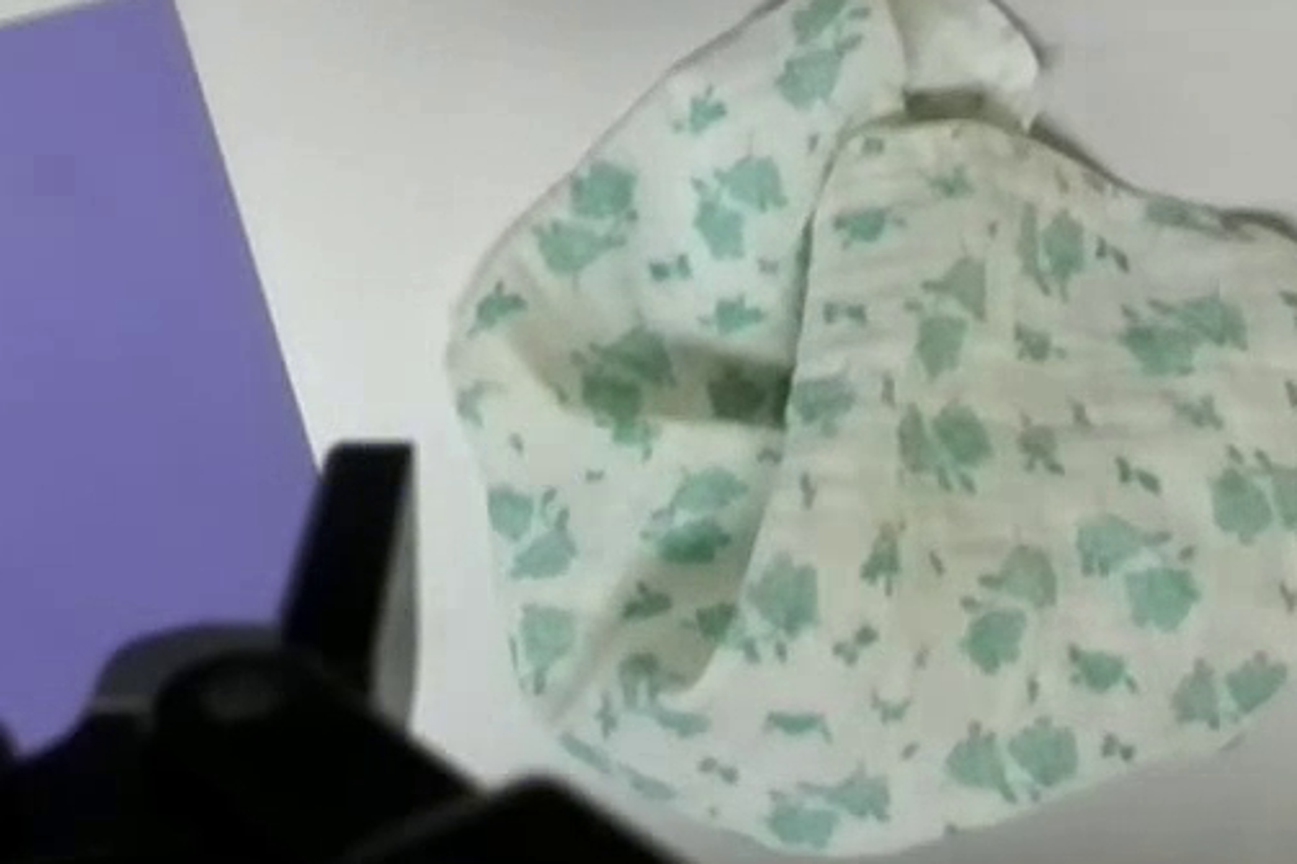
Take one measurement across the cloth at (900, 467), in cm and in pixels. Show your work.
Actual size ≈ 17.2 cm
Edges: (587, 154), (1187, 754)
Size in the image = √((1187 - 587)² + (754 - 154)²) = 849 px
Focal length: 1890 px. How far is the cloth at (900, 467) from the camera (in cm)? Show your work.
Depth = focal length × actual size / size in the image = 1890 × 17.2 / 849 = 38.3 cm
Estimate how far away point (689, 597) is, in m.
0.39
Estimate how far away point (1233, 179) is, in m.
0.41
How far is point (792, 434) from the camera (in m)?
0.35
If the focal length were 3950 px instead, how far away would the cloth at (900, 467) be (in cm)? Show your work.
Depth = focal length × actual size / size in the image = 3950 × 17.2 / 849 = 80.0 cm
